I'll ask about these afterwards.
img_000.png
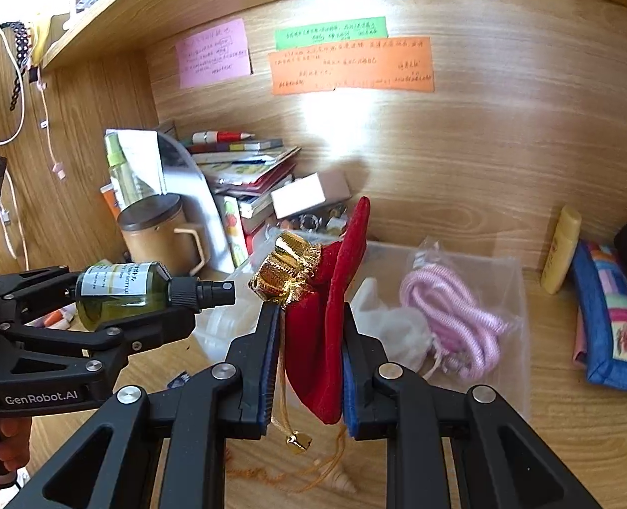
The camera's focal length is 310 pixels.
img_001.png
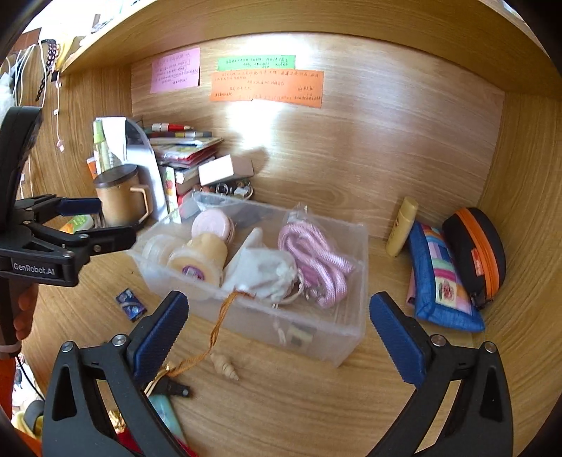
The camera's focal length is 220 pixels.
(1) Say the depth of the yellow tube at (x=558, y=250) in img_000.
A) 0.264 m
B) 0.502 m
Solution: A) 0.264 m
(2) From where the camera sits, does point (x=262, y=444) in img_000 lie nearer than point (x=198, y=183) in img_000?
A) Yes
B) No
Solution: A) Yes
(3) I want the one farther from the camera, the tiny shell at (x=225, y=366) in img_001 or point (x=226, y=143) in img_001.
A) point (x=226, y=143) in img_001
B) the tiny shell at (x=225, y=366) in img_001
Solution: A) point (x=226, y=143) in img_001
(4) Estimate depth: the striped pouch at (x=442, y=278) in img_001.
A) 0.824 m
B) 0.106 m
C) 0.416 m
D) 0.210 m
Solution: D) 0.210 m
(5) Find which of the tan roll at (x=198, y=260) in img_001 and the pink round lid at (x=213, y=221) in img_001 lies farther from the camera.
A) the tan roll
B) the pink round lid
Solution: B) the pink round lid
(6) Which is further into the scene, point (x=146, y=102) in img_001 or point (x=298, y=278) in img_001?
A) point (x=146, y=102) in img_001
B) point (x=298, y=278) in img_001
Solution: A) point (x=146, y=102) in img_001
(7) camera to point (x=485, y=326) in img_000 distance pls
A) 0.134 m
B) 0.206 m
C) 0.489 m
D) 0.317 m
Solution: B) 0.206 m
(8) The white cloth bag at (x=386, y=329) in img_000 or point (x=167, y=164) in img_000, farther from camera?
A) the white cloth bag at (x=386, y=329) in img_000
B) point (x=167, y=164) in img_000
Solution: B) point (x=167, y=164) in img_000
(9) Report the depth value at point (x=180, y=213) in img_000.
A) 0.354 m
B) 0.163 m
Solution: A) 0.354 m
